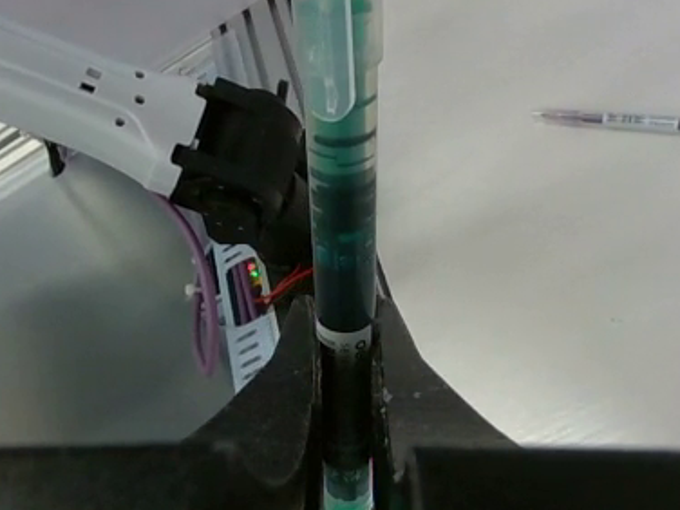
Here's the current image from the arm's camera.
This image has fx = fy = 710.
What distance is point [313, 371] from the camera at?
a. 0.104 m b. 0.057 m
a
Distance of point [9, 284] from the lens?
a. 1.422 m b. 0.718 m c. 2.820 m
b
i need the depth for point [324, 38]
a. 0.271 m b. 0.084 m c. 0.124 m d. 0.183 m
b
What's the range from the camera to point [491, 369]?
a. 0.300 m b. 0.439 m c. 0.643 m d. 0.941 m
b
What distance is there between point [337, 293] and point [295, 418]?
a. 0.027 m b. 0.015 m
a
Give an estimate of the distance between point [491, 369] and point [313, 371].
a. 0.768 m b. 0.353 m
b
